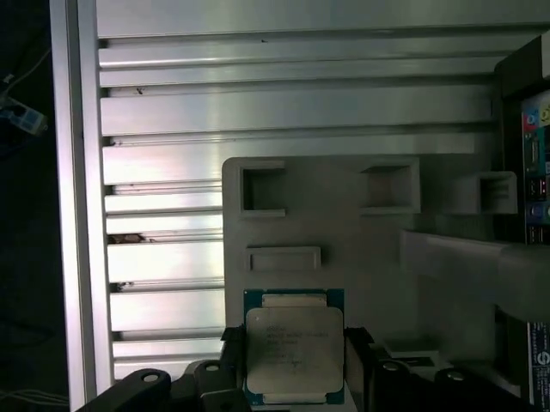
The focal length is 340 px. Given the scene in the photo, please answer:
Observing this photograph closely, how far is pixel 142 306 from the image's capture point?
10.83 inches

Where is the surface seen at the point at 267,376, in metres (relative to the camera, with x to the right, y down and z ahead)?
(-0.003, 0.070, 0.143)

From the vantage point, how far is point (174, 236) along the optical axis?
276 mm

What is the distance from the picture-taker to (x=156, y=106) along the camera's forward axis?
0.27 meters

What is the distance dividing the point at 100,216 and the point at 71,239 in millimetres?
29

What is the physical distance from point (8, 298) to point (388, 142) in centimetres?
129.7

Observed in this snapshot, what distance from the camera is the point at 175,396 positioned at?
9.8 cm

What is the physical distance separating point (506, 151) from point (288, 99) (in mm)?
175

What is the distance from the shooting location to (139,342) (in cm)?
27.6

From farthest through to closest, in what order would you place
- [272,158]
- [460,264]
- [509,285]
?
[272,158] > [460,264] > [509,285]

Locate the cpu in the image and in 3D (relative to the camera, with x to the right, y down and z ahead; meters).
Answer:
(291,348), at (0.007, 0.059, 0.143)

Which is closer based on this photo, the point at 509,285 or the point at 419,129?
the point at 509,285

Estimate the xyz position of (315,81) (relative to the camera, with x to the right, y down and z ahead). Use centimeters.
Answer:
(3.3, -10.5, 27.6)

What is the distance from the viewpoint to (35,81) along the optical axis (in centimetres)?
107.8

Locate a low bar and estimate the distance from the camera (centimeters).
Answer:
(284, 257), 25.7 centimeters

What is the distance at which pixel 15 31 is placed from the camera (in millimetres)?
1078

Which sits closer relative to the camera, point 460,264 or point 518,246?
point 518,246

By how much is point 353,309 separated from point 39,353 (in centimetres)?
122.7

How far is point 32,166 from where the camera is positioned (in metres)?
1.08
